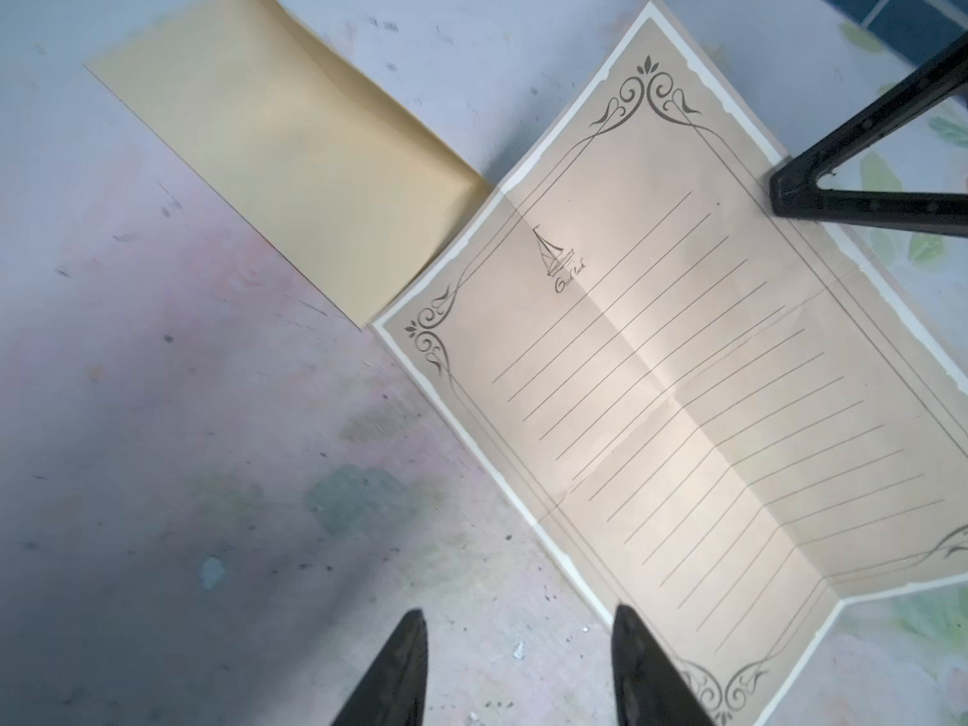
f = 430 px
**I'd like the distance from the camera to the plain yellow envelope at (291, 166). Answer in cm. Roughly is fine. Just the number.**
24

**alignment move for the plain yellow envelope at (291, 166), in cm? Roughly is fine. Just the number. Count right and down as positive.**
[-12, -8]

